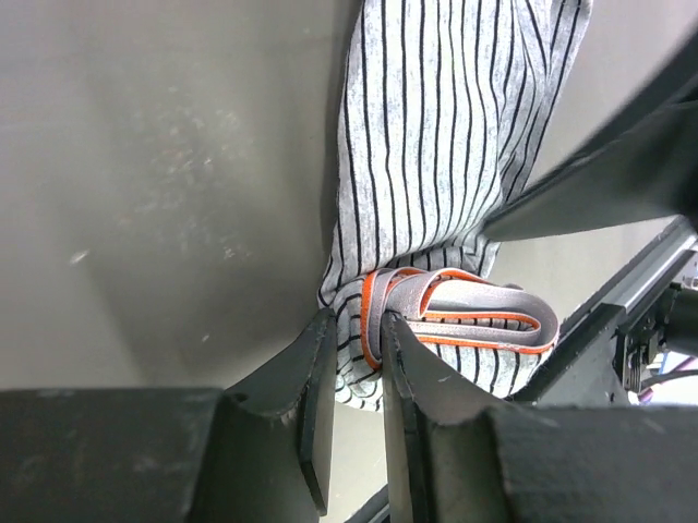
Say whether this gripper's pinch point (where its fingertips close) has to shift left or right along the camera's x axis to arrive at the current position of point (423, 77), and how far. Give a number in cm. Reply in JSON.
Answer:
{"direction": "right", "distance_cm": 2.2}

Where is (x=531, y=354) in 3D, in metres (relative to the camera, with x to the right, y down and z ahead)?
(0.061, 0.032, 0.146)

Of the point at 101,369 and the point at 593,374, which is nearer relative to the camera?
the point at 101,369

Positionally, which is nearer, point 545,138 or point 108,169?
point 108,169

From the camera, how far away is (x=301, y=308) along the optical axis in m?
0.14

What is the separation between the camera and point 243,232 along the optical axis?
12.6 cm

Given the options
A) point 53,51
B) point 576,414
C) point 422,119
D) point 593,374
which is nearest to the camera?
point 576,414

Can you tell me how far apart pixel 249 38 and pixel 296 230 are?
0.06 meters

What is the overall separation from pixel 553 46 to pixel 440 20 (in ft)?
0.20

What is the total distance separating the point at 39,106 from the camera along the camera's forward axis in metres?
0.09

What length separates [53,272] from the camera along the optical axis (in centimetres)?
9.8

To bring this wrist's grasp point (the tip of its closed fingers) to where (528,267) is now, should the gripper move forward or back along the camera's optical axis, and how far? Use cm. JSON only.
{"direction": "forward", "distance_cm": 9.3}

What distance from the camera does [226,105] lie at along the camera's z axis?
11.6 centimetres

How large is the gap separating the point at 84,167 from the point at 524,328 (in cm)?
14.2

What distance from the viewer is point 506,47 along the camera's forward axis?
15.4cm

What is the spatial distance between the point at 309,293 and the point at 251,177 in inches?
1.73

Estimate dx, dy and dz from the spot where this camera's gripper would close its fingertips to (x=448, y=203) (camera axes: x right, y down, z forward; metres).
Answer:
(0.033, -0.040, 0.002)

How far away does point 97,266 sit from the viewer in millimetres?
103

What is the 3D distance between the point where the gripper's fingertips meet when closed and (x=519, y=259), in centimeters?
12.6

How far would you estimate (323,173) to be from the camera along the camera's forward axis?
0.14 meters

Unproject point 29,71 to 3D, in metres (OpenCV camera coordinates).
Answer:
(-0.068, -0.040, 0.088)

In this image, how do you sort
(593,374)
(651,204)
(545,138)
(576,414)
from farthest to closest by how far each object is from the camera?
(593,374) > (545,138) > (651,204) > (576,414)

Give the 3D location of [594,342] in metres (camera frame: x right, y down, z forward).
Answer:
(0.183, 0.061, 0.322)

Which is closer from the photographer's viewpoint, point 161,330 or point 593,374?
point 161,330

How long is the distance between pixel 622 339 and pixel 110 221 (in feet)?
1.25

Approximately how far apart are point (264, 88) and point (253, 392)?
0.09 meters

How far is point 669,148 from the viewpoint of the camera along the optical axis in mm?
139
